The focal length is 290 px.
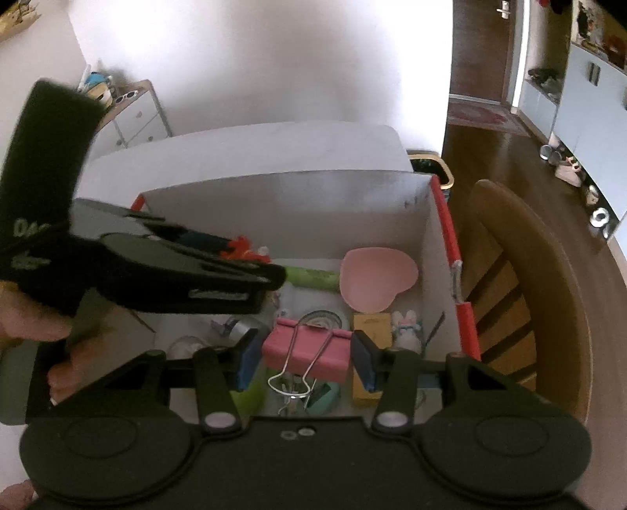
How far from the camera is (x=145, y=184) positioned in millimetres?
390

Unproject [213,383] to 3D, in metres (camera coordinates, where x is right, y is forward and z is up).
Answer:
(-0.029, 0.073, -0.030)

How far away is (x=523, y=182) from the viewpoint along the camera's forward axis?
1.468 m

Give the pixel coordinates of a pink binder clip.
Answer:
(306, 349)

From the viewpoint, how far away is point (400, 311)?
0.253 m

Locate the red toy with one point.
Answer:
(243,249)

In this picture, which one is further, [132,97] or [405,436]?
[132,97]

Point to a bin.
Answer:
(429,169)

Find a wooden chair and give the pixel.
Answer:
[521,298]

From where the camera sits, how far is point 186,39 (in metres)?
0.663

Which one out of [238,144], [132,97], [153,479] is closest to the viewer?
[153,479]

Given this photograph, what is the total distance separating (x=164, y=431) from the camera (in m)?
0.049

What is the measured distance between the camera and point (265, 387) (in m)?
0.226

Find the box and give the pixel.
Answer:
(314, 192)

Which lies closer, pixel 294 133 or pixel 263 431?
pixel 263 431

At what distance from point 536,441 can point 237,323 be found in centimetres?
23.8

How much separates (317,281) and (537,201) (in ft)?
5.836

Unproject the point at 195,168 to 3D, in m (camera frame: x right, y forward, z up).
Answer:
(-0.186, 0.393, 0.161)

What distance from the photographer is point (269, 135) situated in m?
0.423

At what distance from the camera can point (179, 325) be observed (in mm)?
256

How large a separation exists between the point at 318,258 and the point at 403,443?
25.7cm

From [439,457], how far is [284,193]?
259 millimetres
